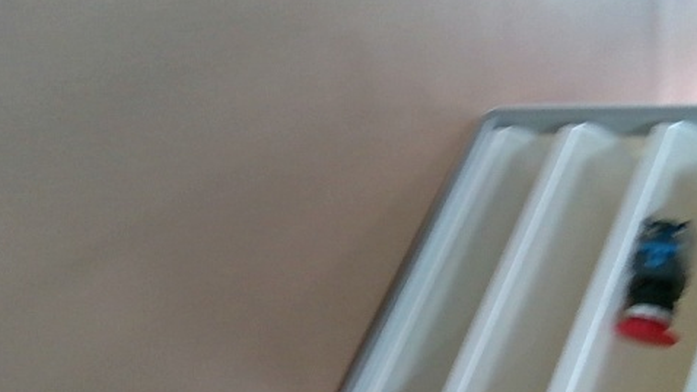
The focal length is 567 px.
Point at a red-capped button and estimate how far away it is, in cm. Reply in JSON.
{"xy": [652, 287], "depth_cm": 34.9}
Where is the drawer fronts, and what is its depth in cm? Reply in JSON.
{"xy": [527, 302], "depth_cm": 37.9}
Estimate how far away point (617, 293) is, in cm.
34.6
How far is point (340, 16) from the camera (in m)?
0.338
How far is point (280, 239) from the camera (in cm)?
33.8
